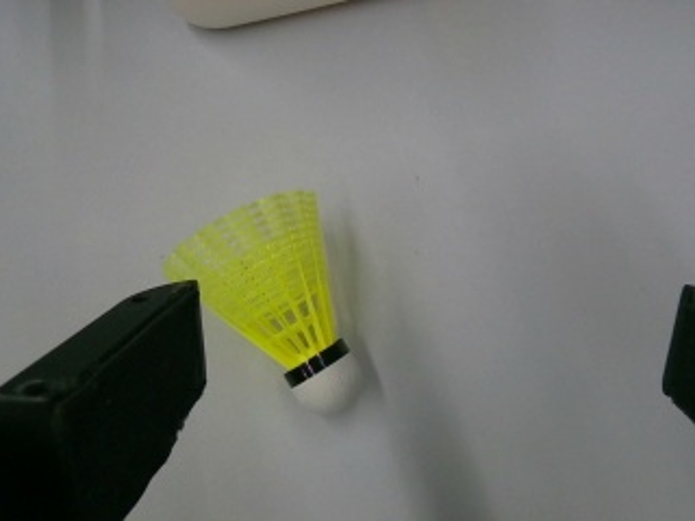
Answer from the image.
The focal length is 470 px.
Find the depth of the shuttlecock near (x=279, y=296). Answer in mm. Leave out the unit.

171

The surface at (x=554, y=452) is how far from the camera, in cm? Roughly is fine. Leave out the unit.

18

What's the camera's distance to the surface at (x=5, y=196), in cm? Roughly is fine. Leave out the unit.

25

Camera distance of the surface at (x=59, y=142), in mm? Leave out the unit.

261

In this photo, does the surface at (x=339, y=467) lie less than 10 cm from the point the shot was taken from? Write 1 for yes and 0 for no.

0

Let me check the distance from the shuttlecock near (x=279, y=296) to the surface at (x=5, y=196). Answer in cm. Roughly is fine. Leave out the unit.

17

